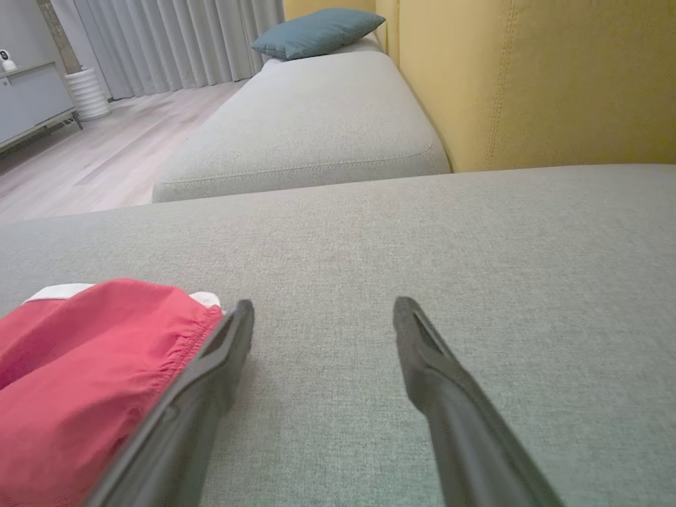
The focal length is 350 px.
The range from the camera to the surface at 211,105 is 2676 mm.
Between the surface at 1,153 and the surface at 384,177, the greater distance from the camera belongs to the surface at 1,153.
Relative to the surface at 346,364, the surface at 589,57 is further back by 234 mm.
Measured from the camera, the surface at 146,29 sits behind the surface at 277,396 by 3045 mm.
